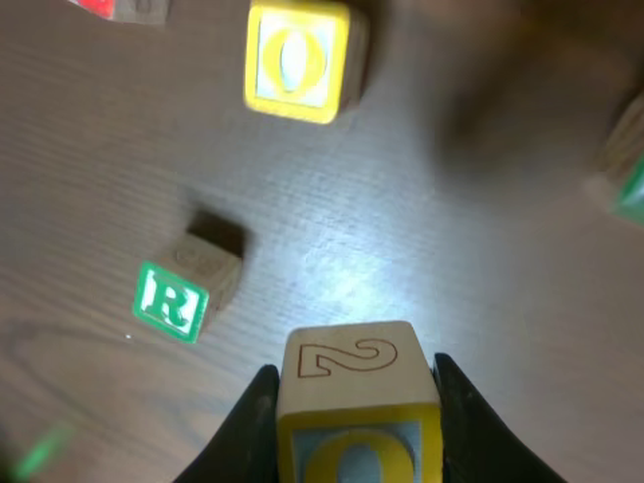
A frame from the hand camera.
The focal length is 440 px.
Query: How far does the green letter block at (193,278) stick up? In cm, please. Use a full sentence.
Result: In this pose, the height of the green letter block at (193,278) is 3.1 cm.
